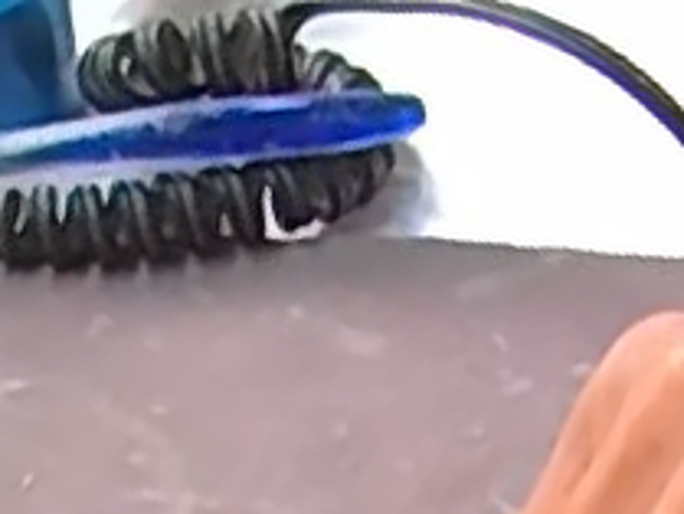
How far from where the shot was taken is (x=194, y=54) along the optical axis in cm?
32.3

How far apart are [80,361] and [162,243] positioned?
0.097 feet

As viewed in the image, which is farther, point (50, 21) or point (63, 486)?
point (50, 21)

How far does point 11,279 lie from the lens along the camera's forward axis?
329 mm

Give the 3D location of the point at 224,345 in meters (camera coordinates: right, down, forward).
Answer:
(-0.020, 0.015, 0.313)

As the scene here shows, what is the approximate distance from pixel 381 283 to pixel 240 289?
24 millimetres

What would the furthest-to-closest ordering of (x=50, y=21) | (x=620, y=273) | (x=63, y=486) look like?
(x=50, y=21), (x=620, y=273), (x=63, y=486)

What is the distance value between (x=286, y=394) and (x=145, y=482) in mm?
30

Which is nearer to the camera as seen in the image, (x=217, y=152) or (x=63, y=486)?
(x=63, y=486)

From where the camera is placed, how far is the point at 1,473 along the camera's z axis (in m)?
0.287

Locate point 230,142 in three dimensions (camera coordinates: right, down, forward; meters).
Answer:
(-0.019, -0.020, 0.324)

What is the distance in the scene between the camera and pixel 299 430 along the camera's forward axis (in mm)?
294

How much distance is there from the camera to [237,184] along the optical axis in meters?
0.324

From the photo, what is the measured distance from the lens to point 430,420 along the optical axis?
0.969 feet

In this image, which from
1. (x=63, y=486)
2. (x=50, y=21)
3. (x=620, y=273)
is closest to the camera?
(x=63, y=486)

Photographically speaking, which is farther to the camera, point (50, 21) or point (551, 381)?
point (50, 21)

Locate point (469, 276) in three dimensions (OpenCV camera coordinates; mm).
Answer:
(21, 3, 321)

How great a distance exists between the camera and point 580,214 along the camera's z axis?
44.0 cm

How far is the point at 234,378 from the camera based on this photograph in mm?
305

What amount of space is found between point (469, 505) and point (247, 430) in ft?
0.127

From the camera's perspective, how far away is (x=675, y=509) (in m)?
0.154

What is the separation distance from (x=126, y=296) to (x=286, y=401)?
4.1 cm

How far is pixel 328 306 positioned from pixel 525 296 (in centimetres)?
3.3
